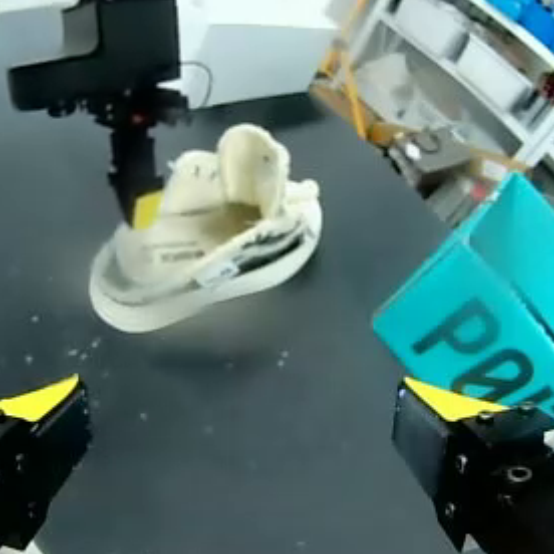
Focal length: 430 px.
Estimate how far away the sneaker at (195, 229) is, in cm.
39.8
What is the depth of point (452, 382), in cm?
38.7
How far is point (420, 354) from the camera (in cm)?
40.8
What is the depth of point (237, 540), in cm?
26.4
